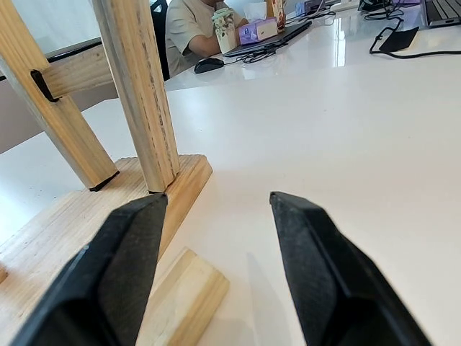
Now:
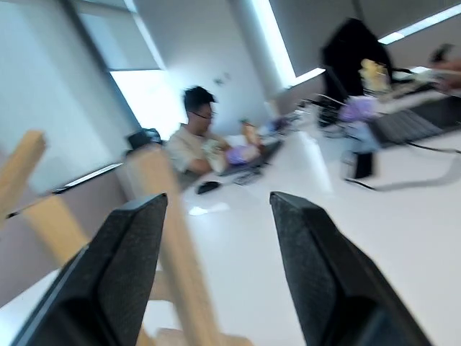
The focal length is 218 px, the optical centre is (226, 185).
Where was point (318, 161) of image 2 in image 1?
[347, 39]
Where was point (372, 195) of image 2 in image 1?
[401, 65]
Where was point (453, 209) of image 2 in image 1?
out of view
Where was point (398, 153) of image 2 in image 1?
[445, 31]
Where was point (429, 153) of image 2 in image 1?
out of view
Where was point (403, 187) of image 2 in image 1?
[440, 58]
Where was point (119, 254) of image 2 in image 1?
on the gripper
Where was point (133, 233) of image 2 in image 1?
on the gripper
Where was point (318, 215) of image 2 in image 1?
on the gripper
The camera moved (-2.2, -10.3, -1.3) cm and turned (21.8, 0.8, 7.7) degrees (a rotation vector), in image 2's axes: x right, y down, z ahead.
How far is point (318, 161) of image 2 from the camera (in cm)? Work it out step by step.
Match in image 1: (347, 39)
Lens distortion: small
With the camera's turn undone = (347, 39) rotated by (-21.8, -0.8, -7.7) degrees = (312, 127)
Disparity in y = 127 - 161 = -34 px
Pixels from centre = 127 - 185 = -58 px
Depth = (focal length · move down - pixels from centre · move ahead) / disparity = (218 · (-10.3) - (-58) · (-1.3)) / (-34) = (-2245.4 - 75.4) / (-34) = -2320.8 / (-34) = 68.3 cm
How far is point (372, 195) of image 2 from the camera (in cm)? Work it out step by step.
Match in image 1: (401, 65)
Lens distortion: small
With the camera's turn undone = (401, 65) rotated by (-21.8, -0.8, -7.7) degrees = (364, 140)
Disparity in y = 140 - 195 = -55 px
Pixels from centre = 140 - 185 = -45 px
Depth = (focal length · move down - pixels from centre · move ahead) / disparity = (218 · (-10.3) - (-45) · (-1.3)) / (-55) = (-2245.4 - 58.5) / (-55) = -2303.9 / (-55) = 41.9 cm
